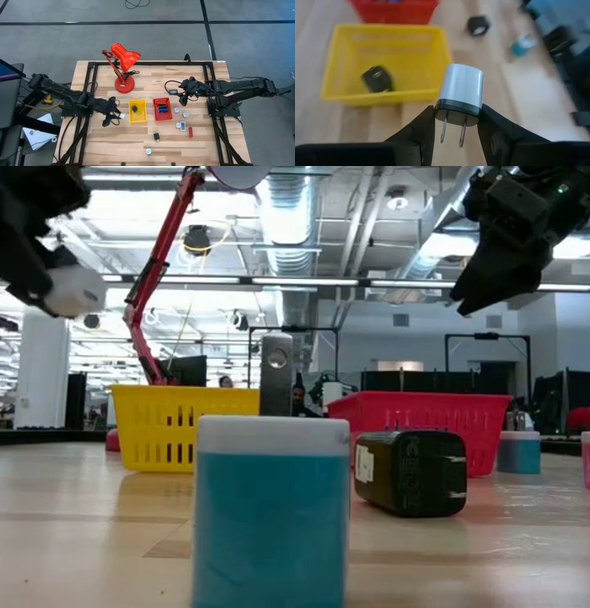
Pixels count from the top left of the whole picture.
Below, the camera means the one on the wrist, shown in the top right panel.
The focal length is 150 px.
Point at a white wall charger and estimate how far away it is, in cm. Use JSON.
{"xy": [462, 94], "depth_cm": 9.1}
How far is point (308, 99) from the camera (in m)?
0.204
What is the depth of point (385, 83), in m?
0.192
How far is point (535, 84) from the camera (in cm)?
29.8
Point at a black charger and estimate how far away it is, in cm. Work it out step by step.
Location: (377, 79)
Endpoints: (367, 86), (389, 75)
Size in the image = sqrt((389 - 367)^2 + (86 - 75)^2) = 25 px
Actual size ≈ 3.2 cm
Depth = focal length * actual size / size in the image = 150 * 3.2 / 25 = 19.2 cm
